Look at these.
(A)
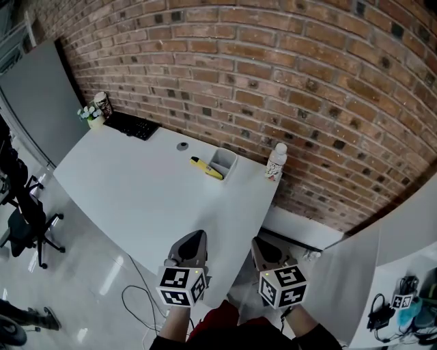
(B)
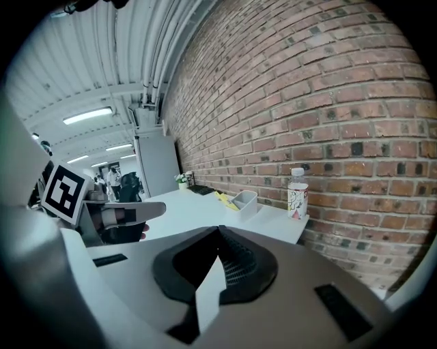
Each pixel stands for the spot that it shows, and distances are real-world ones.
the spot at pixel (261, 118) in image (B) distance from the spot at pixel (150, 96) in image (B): 246.9 cm
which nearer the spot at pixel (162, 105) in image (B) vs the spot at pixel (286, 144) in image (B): The spot at pixel (286, 144) in image (B)
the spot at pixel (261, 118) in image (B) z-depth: 40.6 cm
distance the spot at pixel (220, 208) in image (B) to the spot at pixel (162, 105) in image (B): 275.7 cm
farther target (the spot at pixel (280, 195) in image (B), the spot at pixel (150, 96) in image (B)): The spot at pixel (150, 96) in image (B)
